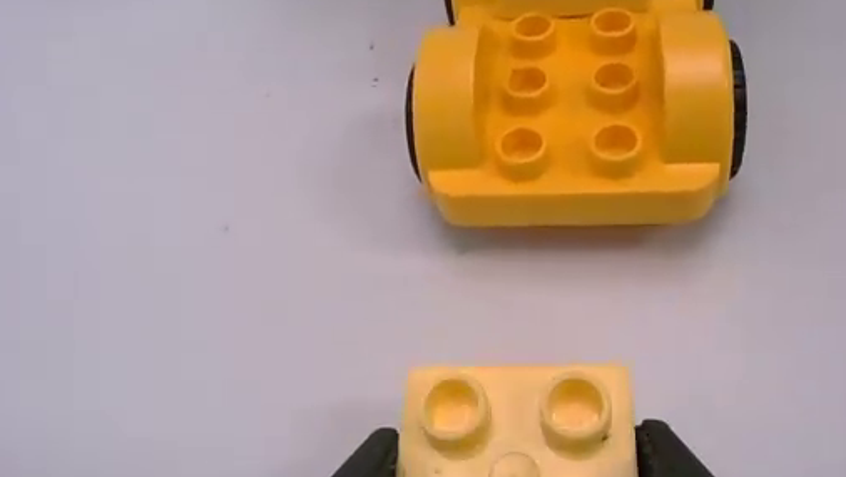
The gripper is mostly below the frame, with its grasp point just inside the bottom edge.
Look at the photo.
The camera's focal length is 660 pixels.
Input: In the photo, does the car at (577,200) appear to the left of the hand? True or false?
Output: false
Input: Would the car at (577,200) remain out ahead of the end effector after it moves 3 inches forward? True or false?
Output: false
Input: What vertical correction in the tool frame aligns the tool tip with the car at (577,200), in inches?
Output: up by 1.1 inches
